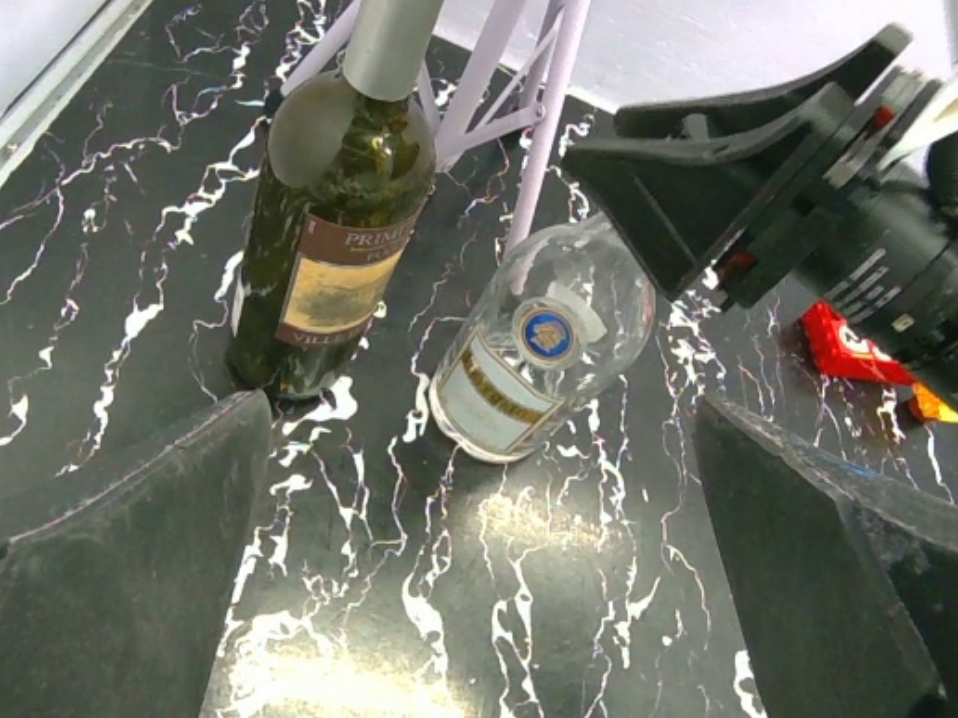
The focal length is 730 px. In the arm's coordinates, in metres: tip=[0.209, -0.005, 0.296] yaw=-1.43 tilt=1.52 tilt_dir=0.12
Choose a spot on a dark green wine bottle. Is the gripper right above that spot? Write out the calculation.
Dark green wine bottle: pixel (346, 179)
Going straight down, the gripper lands at: (269, 672)
Gap right in the image ≈ -0.025 m (measured parallel to the ground, though from here the point appears right of the landing spot)
Gap up in the image ≈ 0.151 m
Image right, in the arm's axes = (cos(yaw), sin(yaw)) = (cos(-1.43), sin(-1.43)) = (0.140, -0.990)
Image up, in the arm's axes = (-sin(yaw), cos(yaw)) = (0.990, 0.140)
Move = gap right * image right + gap up * image up = -0.025 * (0.140, -0.990) + 0.151 * (0.990, 0.140) = (0.146, 0.046) m
Goal = tip + move = (0.209, -0.005) + (0.146, 0.046) = (0.355, 0.041) m
Distance to move = sqrt(0.146^2 + 0.046^2) = 0.153 m
Lined up (within 0.02 m)? 0.153 >= 0.02, so no
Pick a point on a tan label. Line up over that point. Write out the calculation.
Tan label: pixel (346, 264)
Going straight down, the gripper lands at: (269, 672)
Gap right in the image ≈ -0.014 m (measured parallel to the ground, though from here the point appears right of the landing spot)
Gap up in the image ≈ 0.144 m
Image right, in the arm's axes = (cos(yaw), sin(yaw)) = (cos(-1.43), sin(-1.43)) = (0.140, -0.990)
Image up, in the arm's axes = (-sin(yaw), cos(yaw)) = (0.990, 0.140)
Move = gap right * image right + gap up * image up = -0.014 * (0.140, -0.990) + 0.144 * (0.990, 0.140) = (0.141, 0.034) m
Goal = tip + move = (0.209, -0.005) + (0.141, 0.034) = (0.350, 0.029) m
Distance to move = sqrt(0.141^2 + 0.034^2) = 0.145 m
Lined up to begin with (within 0.02 m)? 0.145 >= 0.02, so no
